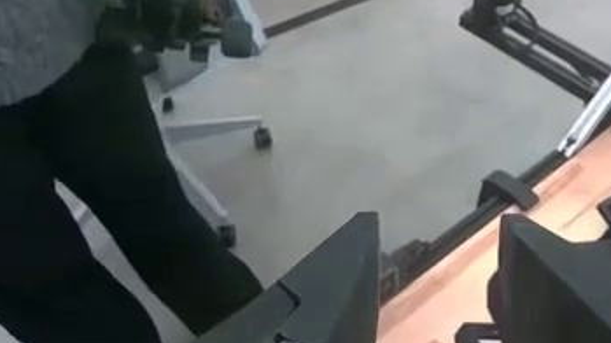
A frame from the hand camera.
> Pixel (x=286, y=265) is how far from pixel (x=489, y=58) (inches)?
about 48.6 in
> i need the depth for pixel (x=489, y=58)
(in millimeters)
about 2205 mm
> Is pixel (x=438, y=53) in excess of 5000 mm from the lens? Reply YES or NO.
NO
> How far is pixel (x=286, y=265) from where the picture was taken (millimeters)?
about 1579 mm
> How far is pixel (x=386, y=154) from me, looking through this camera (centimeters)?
about 184.6 cm
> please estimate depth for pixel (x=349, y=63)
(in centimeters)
about 218.2 cm
